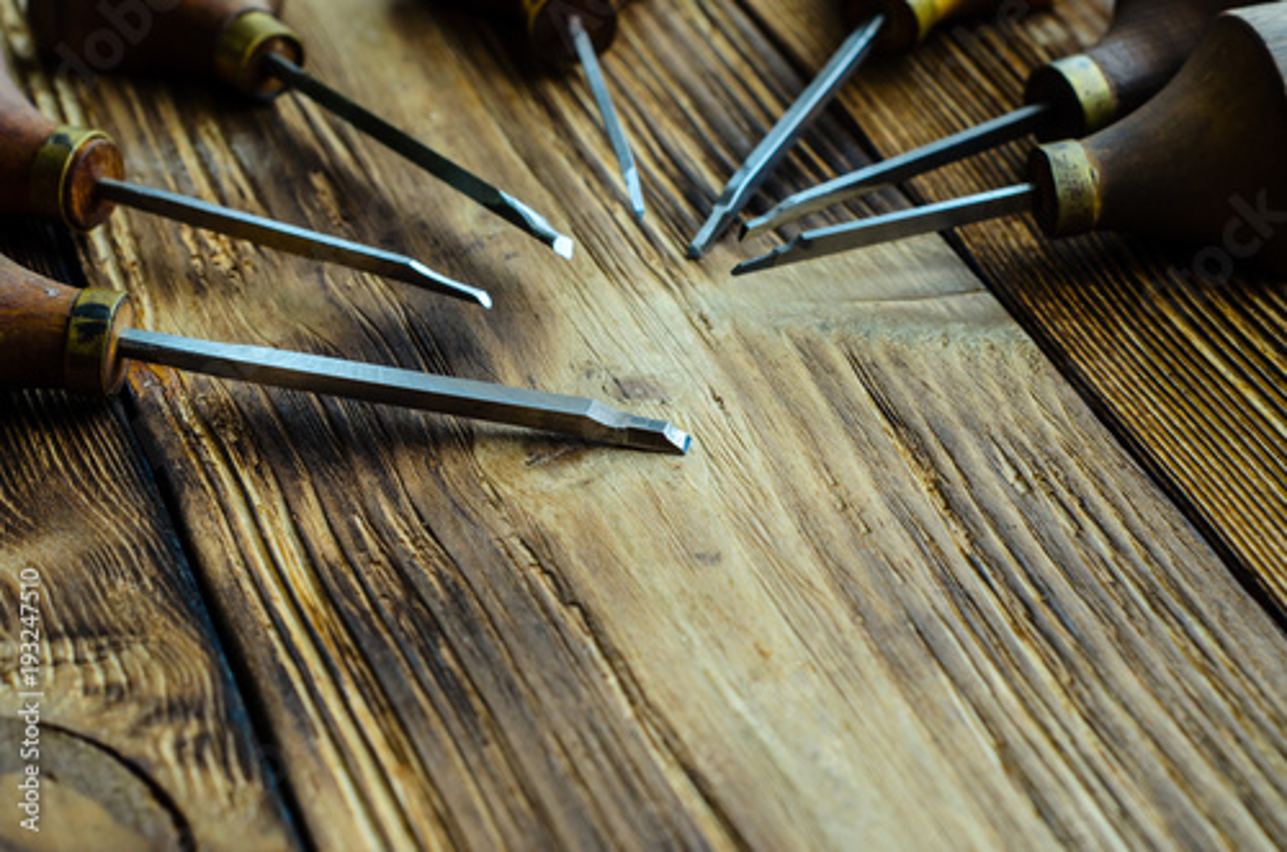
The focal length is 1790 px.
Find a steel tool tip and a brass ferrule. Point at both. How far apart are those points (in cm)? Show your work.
Steel tool tip: pixel (449, 287), depth ≈ 23.8 cm
Brass ferrule: pixel (96, 343), depth ≈ 22.0 cm
Gap across the image ≈ 4.2 cm
Depth gap = 23.8 - 22.0 = 1.8 cm
Straight-line distance = √(gap across the image² + depth gap²) = √(4.2² + 1.8²) = 4.6 cm
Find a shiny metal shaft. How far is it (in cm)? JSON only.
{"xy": [407, 392], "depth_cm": 22.4}
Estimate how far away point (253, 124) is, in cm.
27.0
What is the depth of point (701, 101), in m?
0.277
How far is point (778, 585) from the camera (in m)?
0.219
